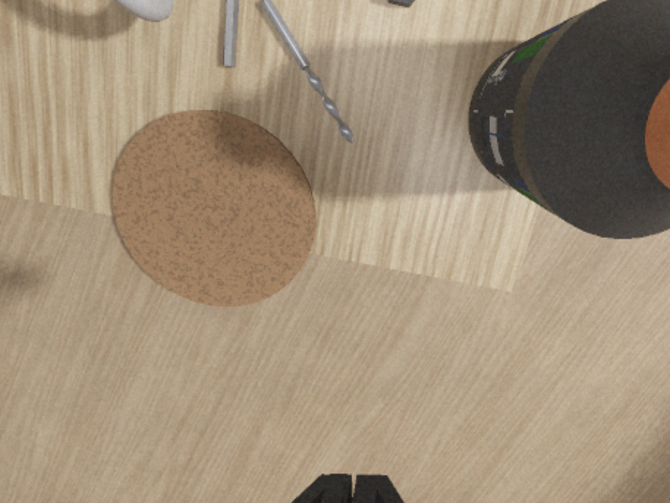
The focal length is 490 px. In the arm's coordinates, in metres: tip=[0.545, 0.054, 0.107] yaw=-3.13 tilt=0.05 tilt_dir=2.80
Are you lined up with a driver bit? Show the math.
Driver bit: at (232, 6)
Where the gripper would land: (377, 245)
Offset right in the picture ≈ -0.060 m
Offset up in the picture ≈ 0.105 m
Picture right, in the arm's axes = (cos(yaw), sin(yaw)) = (cos(-3.13), sin(-3.13)) = (-1.000, -0.012)
Picture up, in the arm's axes = (-sin(yaw), cos(yaw)) = (0.012, -1.000)
Move = offset right × picture right + offset up × picture up = -0.060 × (-1.000, -0.012) + 0.105 × (0.012, -1.000) = (0.061, -0.104) m
Target = tip + move = (0.545, 0.054) + (0.061, -0.104) = (0.606, -0.050) m
Distance to move = √(0.061² + (-0.104)²) = 0.121 m
Lined up (within 0.02 m)? 0.121 ≥ 0.02, so no
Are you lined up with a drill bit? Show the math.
Drill bit: at (304, 65)
Where the gripper would land: (377, 245)
Offset right in the picture ≈ -0.031 m
Offset up in the picture ≈ 0.082 m
Picture right, in the arm's axes = (cos(yaw), sin(yaw)) = (cos(-3.13), sin(-3.13)) = (-1.000, -0.012)
Picture up, in the arm's axes = (-sin(yaw), cos(yaw)) = (0.012, -1.000)
Move = offset right × picture right + offset up × picture up = -0.031 × (-1.000, -0.012) + 0.082 × (0.012, -1.000) = (0.032, -0.082) m
Target = tip + move = (0.545, 0.054) + (0.032, -0.082) = (0.577, -0.028) m
Distance to move = √(0.032² + (-0.082)²) = 0.088 m
Lined up (within 0.02 m)? 0.088 ≥ 0.02, so no
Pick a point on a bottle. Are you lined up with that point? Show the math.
Bottle: at (628, 119)
Where the gripper would land: (377, 245)
Offset right in the picture ≈ 0.061 m
Offset up in the picture ≈ 0.063 m
Picture right, in the arm's axes = (cos(yaw), sin(yaw)) = (cos(-3.13), sin(-3.13)) = (-1.000, -0.012)
Picture up, in the arm's axes = (-sin(yaw), cos(yaw)) = (0.012, -1.000)
Move = offset right × picture right + offset up × picture up = 0.061 × (-1.000, -0.012) + 0.063 × (0.012, -1.000) = (-0.060, -0.064) m
Target = tip + move = (0.545, 0.054) + (-0.060, -0.064) = (0.485, -0.010) m
Distance to move = √((-0.060)² + (-0.064)²) = 0.088 m
Lined up (within 0.02 m)? 0.088 ≥ 0.02, so no
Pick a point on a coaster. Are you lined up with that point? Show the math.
Coaster: at (214, 207)
Where the gripper would land: (377, 245)
Offset right in the picture ≈ -0.078 m
Offset up in the picture ≈ 0.020 m
Picture right, in the arm's axes = (cos(yaw), sin(yaw)) = (cos(-3.13), sin(-3.13)) = (-1.000, -0.012)
Picture up, in the arm's axes = (-sin(yaw), cos(yaw)) = (0.012, -1.000)
Move = offset right × picture right + offset up × picture up = -0.078 × (-1.000, -0.012) + 0.020 × (0.012, -1.000) = (0.078, -0.019) m
Target = tip + move = (0.545, 0.054) + (0.078, -0.019) = (0.623, 0.035) m
Distance to move = √(0.078² + (-0.019)²) = 0.080 m
Lined up (within 0.02 m)? 0.080 ≥ 0.02, so no
